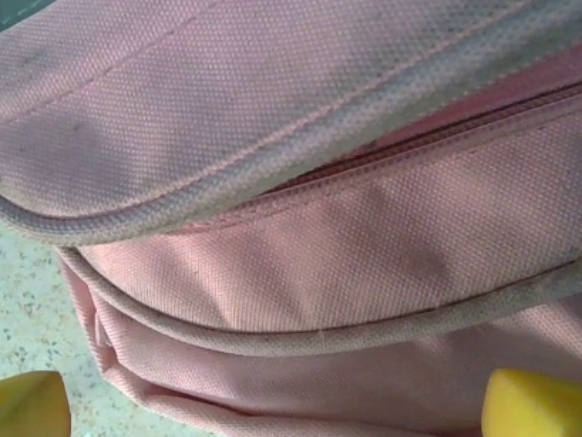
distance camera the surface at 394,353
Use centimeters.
It's 11.0 cm away.
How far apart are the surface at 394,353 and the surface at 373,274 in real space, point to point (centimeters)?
About 1.8 cm.
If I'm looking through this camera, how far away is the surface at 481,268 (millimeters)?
Roughly 99 mm from the viewpoint.
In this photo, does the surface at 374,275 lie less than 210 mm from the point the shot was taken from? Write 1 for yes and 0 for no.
1
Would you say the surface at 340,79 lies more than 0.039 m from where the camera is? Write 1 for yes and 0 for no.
1
